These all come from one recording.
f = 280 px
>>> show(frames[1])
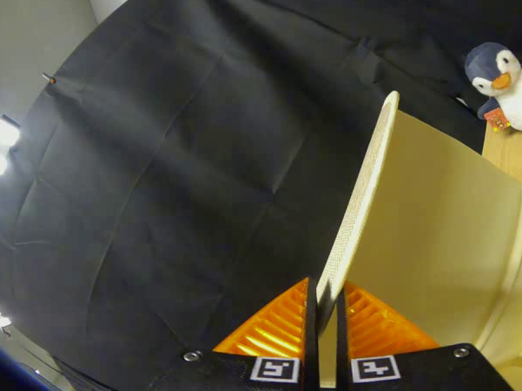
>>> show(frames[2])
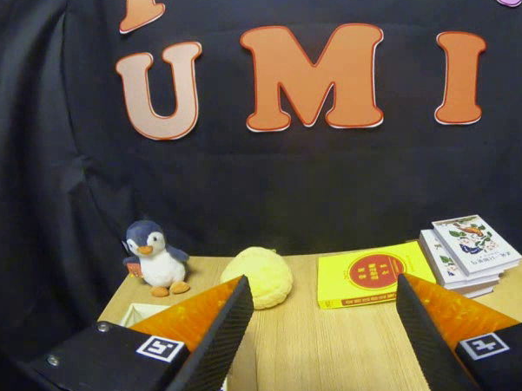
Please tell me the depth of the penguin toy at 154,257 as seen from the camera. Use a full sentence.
Looking through the camera, the penguin toy at 154,257 is about 661 mm away.

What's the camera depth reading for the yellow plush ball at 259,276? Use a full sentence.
The camera is separated from the yellow plush ball at 259,276 by 576 mm.

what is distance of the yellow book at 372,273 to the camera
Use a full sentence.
The yellow book at 372,273 has a depth from the camera of 594 mm.

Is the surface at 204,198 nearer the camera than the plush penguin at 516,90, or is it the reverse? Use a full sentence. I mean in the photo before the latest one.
In the comparison between the surface at 204,198 and the plush penguin at 516,90, the closer to the camera is the plush penguin at 516,90.

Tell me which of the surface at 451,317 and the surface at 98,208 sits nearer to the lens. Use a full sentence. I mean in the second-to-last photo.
Checking the surface at 451,317 against the surface at 98,208, the one with less depth is the surface at 451,317.

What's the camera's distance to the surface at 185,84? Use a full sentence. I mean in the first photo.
The surface at 185,84 is at a depth of 826 mm.

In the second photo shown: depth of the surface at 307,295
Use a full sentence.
The distance between the lens and the surface at 307,295 is 639 mm.

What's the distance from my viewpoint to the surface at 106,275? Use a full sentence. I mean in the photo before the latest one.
The picture puts the surface at 106,275 at a depth of 814 mm.

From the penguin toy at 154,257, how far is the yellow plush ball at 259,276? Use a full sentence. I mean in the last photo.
The distance from the penguin toy at 154,257 to the yellow plush ball at 259,276 is 272 mm.

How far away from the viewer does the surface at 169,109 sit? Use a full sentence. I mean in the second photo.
The depth of the surface at 169,109 is 770 mm.

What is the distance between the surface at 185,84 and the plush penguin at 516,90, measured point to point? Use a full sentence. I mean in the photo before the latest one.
The surface at 185,84 and the plush penguin at 516,90 sit about 875 mm from each other.

